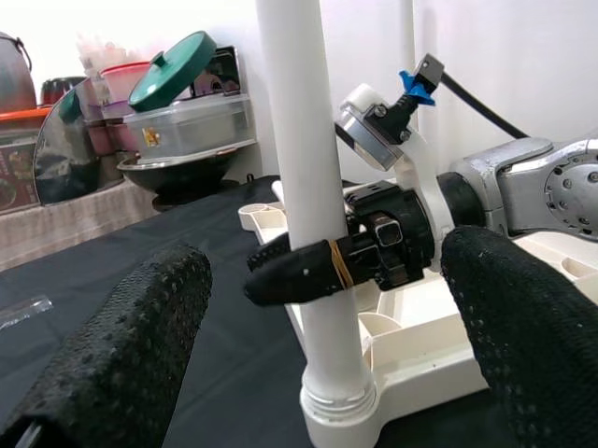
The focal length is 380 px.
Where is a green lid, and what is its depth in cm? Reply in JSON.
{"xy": [174, 83], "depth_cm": 91.7}
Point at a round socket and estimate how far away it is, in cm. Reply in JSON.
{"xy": [341, 412], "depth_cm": 24.2}
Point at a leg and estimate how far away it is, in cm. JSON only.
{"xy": [307, 205], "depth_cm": 21.0}
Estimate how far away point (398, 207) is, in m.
0.213
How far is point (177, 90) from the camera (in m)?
0.927
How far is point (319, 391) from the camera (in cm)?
24.7
